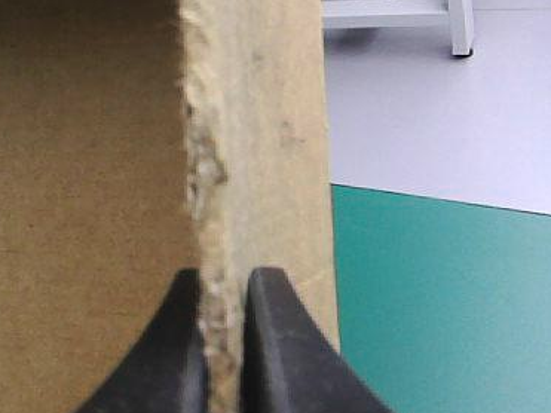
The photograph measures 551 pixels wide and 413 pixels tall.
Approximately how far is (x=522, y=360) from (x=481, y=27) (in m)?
2.351

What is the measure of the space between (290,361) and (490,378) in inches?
21.45

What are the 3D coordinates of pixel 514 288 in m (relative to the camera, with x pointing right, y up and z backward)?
(0.201, -0.068, -0.653)

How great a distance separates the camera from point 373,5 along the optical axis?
9.231ft

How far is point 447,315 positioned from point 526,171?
1607 millimetres

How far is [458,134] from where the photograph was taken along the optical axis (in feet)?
7.666

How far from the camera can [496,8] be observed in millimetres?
2814

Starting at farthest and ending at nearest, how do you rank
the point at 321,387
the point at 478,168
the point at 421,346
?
the point at 478,168
the point at 421,346
the point at 321,387

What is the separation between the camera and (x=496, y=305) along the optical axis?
0.646 metres

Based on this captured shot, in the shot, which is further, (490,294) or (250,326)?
(490,294)

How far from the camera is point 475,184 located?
2.155 metres

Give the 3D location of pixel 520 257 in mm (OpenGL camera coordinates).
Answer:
(215, -43, -676)

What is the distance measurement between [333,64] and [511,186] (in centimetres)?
95.2

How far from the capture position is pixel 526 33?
2642mm

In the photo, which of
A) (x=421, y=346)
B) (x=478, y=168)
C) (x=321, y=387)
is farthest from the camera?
(x=478, y=168)

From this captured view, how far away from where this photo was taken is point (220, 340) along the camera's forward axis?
0.318 ft

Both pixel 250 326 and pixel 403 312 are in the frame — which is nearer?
pixel 250 326

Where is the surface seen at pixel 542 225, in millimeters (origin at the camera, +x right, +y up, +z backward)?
(242, -15, -697)

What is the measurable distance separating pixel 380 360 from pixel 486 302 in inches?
4.06

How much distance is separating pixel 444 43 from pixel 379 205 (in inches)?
83.36

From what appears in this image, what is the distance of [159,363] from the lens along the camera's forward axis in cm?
8.9

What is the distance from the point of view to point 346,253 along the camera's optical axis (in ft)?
2.384

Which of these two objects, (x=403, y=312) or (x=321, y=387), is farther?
(x=403, y=312)
